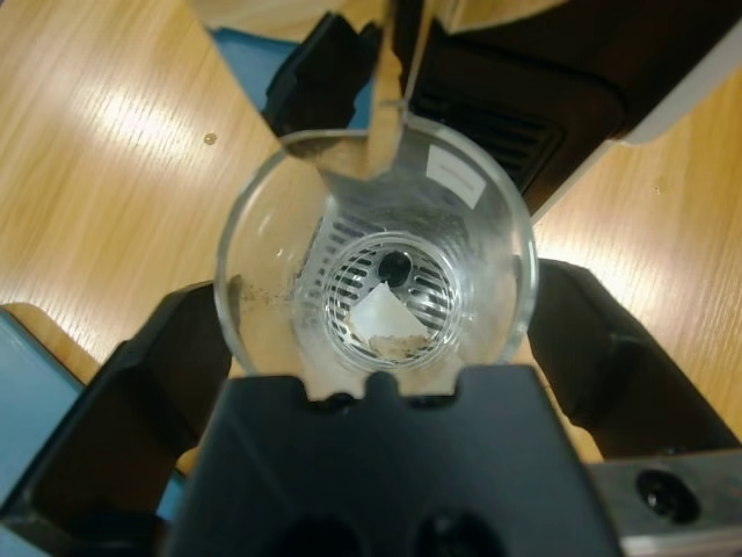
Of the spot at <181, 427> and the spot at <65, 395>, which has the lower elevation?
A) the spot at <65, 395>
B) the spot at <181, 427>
A
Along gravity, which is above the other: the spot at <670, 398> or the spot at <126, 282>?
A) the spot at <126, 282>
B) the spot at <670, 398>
B
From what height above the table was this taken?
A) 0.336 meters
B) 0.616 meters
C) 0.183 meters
C
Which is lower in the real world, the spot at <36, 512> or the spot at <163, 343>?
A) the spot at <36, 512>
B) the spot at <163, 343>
B
